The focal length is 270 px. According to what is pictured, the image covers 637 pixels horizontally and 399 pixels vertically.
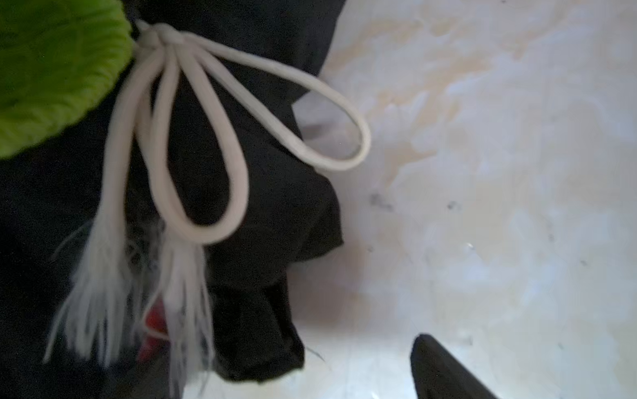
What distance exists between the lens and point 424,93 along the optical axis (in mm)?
135

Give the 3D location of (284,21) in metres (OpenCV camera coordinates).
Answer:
(-0.014, -0.069, 0.113)

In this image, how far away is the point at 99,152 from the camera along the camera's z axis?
0.074 metres

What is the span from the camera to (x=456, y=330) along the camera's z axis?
129 millimetres

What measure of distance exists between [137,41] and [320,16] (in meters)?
0.076

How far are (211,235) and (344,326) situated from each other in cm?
8.4

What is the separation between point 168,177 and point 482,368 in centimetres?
14.6

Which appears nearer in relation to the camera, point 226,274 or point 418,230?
point 226,274

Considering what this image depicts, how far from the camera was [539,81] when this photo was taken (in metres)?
0.134

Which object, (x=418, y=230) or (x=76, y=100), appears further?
(x=418, y=230)

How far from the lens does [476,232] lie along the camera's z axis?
0.131m

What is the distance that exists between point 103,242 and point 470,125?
14.9 cm

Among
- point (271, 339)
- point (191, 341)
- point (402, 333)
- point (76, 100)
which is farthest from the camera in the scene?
point (402, 333)

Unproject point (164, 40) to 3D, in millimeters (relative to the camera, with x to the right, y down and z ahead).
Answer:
(-47, -45, 79)

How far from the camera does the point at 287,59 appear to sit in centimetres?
11.2

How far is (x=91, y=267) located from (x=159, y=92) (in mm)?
49

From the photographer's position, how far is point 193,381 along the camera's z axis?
0.084 metres

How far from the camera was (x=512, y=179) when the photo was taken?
0.132 meters

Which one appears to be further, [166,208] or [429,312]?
[429,312]

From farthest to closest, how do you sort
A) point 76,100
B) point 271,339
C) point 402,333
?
point 402,333, point 271,339, point 76,100

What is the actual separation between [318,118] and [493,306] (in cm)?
11.2

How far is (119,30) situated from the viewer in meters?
0.065

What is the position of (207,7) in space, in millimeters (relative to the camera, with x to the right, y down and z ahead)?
(-42, -67, 99)
